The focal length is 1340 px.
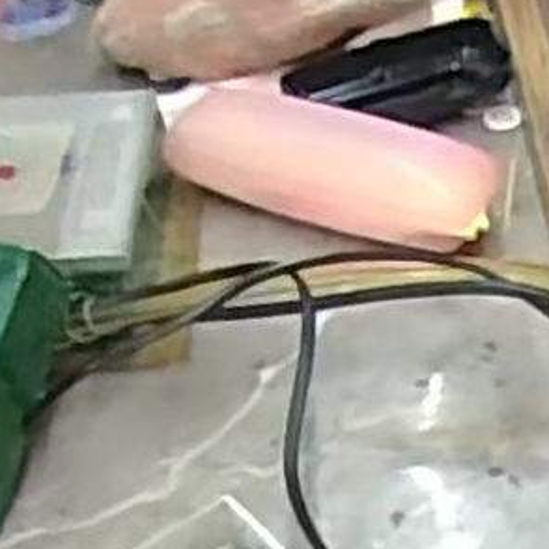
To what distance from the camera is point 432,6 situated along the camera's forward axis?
2.168ft

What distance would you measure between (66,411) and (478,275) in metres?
0.167

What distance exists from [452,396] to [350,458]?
0.049 metres

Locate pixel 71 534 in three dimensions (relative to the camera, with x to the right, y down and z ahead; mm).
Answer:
(-72, 93, 487)

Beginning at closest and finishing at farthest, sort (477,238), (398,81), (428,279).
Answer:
(428,279), (477,238), (398,81)

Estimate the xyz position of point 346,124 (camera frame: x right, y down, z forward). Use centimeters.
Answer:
(3.2, -6.6, 58.9)

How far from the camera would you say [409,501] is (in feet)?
1.573

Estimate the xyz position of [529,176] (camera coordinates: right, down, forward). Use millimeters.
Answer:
(117, -45, 609)

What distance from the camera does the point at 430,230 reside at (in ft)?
1.843

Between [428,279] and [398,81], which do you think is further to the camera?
[398,81]

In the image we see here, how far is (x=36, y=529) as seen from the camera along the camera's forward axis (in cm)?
49.0

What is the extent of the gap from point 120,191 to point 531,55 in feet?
0.704

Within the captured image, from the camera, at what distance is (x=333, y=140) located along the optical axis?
1.915 ft

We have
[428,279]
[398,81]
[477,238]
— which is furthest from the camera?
[398,81]

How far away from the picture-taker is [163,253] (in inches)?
23.64

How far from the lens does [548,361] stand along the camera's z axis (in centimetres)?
52.4

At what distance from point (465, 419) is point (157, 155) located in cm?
20.1

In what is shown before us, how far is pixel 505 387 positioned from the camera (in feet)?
1.697

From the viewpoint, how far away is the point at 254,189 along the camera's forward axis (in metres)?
0.602

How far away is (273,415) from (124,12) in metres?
0.264

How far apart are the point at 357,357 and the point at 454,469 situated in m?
0.070
